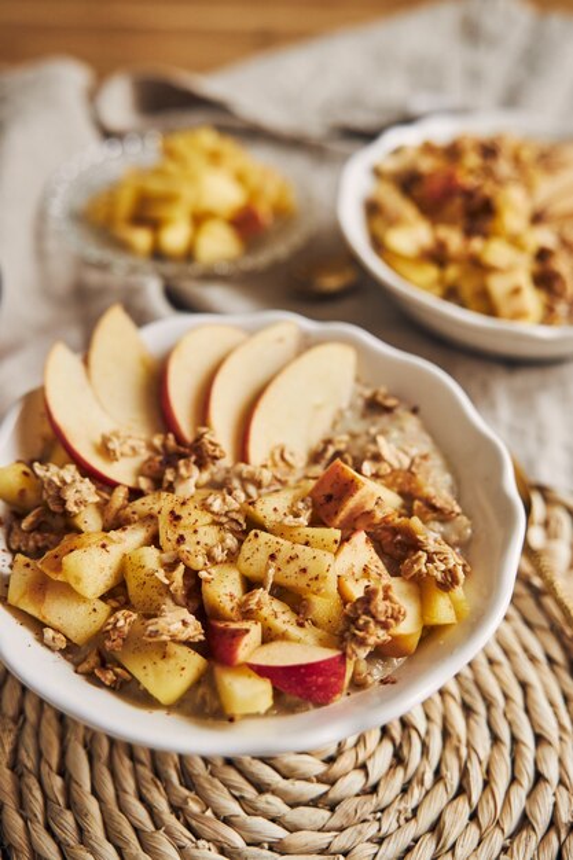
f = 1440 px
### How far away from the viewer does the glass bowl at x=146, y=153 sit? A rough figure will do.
Around 720 millimeters.

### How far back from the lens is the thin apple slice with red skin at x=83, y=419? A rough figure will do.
Around 480 millimeters.

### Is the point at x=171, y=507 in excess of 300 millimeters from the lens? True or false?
True.

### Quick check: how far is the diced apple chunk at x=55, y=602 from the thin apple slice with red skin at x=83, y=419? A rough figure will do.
Around 74 millimeters.

